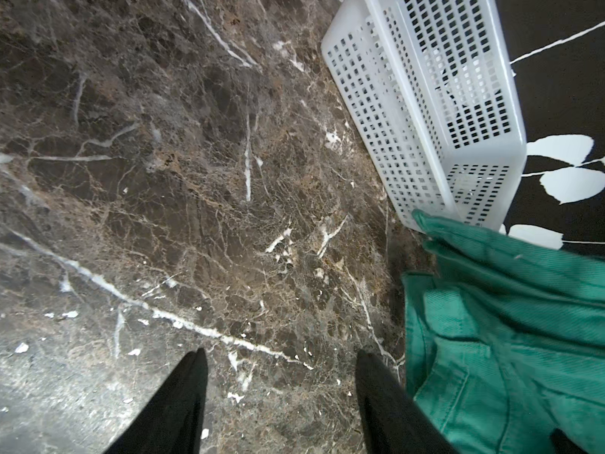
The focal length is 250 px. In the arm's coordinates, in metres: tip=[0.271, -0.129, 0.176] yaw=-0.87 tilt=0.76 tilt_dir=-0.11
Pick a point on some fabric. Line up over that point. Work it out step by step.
Fabric: pixel (531, 324)
Going straight down, the gripper lands at: (185, 286)
Error right in the image ≈ 0.255 m
Error up in the image ≈ -0.032 m
Image right, in the arm's axes = (cos(yaw), sin(yaw)) = (cos(-0.87), sin(-0.87)) = (0.645, -0.764)
Image up, in the arm's axes = (-sin(yaw), cos(yaw)) = (0.764, 0.645)
Move = error right × image right + error up × image up = 0.255 × (0.645, -0.764) + (-0.032) × (0.764, 0.645) = (0.140, -0.215) m
Goal = tip + move = (0.271, -0.129) + (0.140, -0.215) = (0.411, -0.344) m
Distance to move = √(0.140² + (-0.215)²) = 0.257 m
Lined up to begin with (within 0.02 m)? 0.257 ≥ 0.02, so no
